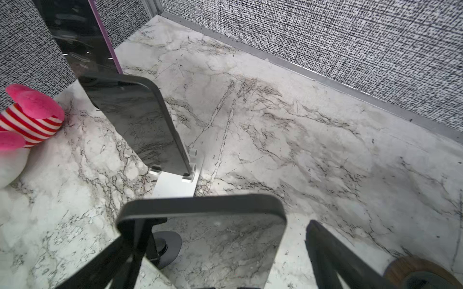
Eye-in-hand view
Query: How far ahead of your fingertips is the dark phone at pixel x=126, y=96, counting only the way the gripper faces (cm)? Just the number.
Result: 7.2
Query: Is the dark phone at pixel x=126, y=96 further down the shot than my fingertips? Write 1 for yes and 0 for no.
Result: 0
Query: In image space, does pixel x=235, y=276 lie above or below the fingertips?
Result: below
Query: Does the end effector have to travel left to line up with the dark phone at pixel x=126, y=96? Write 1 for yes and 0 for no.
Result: 1
